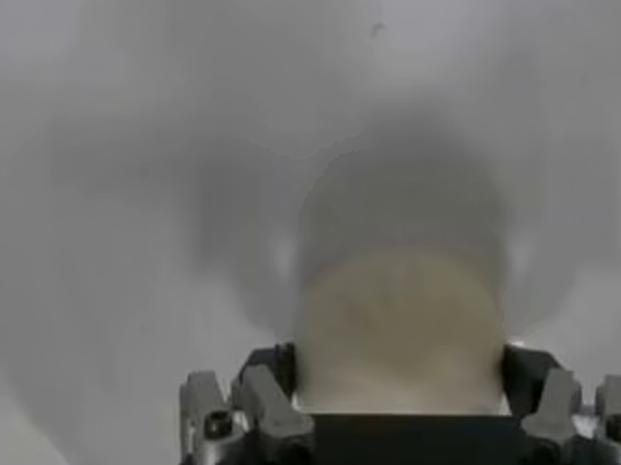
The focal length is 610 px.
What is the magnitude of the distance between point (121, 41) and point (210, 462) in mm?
164

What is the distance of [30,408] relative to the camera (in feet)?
0.796

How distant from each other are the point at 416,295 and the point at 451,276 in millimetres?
16

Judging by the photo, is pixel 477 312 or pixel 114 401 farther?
pixel 114 401

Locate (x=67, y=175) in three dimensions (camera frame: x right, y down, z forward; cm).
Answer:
(-9.2, -2.2, 24.1)

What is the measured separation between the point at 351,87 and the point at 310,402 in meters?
0.120

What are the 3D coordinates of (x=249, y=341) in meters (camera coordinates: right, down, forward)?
(-0.024, 0.043, 0.246)

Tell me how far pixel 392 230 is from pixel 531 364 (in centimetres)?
7.2

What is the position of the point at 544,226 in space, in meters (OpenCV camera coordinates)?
(0.093, -0.002, 0.233)

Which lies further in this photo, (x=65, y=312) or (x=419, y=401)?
(x=65, y=312)

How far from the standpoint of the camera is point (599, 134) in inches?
8.98

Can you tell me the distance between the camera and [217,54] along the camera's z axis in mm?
239

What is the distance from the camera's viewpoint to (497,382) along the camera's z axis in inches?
8.55

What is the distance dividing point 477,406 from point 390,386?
3.2 centimetres

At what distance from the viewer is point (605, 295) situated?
231mm

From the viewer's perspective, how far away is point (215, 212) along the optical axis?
0.800ft

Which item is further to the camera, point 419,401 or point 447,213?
point 447,213

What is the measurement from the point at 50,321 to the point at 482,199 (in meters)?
0.174

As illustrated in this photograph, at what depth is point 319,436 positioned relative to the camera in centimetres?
15.4

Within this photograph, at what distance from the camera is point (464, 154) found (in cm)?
23.4

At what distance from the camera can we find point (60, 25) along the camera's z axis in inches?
9.14
